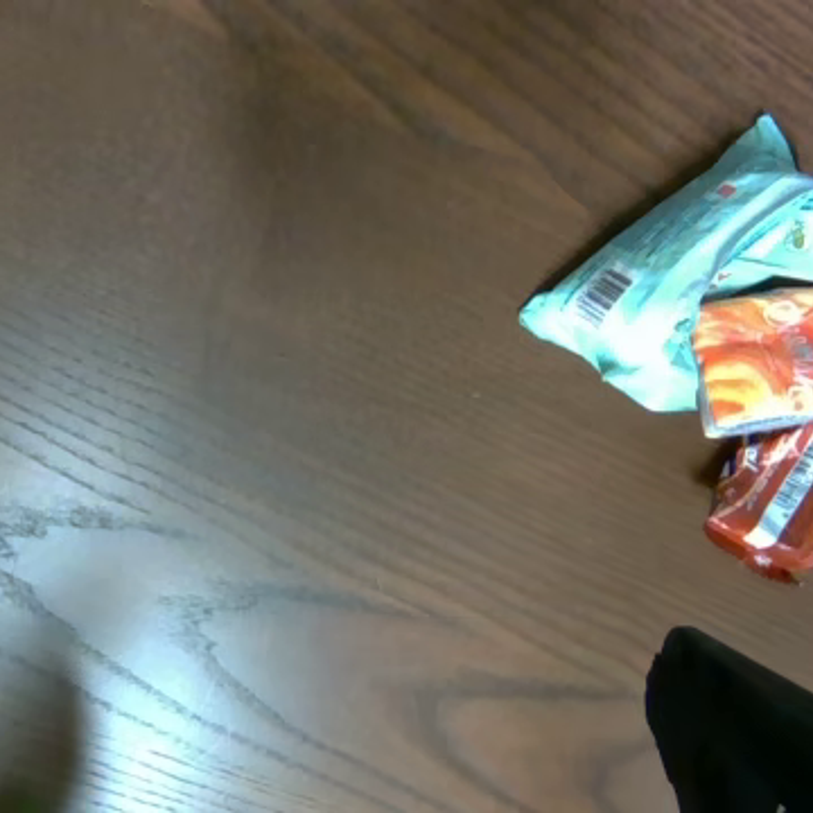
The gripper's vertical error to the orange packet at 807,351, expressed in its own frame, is 1.1 inches down.
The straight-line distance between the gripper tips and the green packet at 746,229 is 9.8 inches.
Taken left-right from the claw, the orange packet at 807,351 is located 7.3 inches right.
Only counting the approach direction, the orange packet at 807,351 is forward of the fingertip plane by 7.2 inches.
